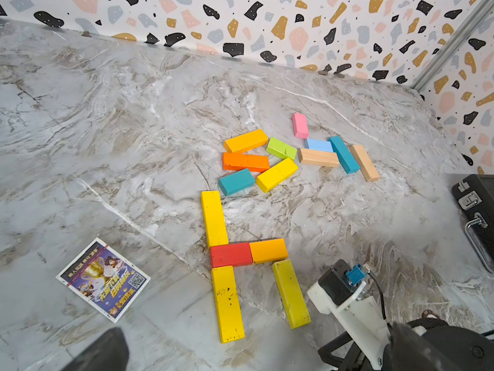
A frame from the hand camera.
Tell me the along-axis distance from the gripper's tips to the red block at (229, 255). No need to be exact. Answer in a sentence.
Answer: Counting only the direction the gripper points, the red block at (229, 255) is ahead of the jaw tips by 0.24 meters.
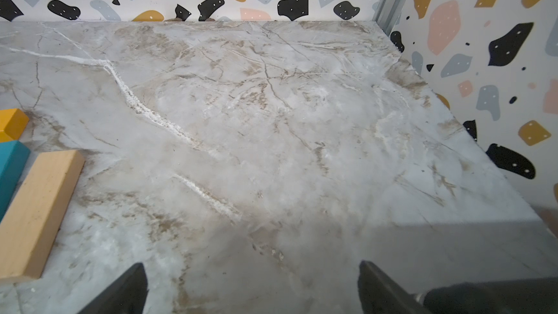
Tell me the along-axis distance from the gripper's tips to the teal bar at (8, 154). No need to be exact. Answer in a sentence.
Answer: Counting only the direction the gripper points, the teal bar at (8, 154) is ahead of the jaw tips by 0.09 meters.
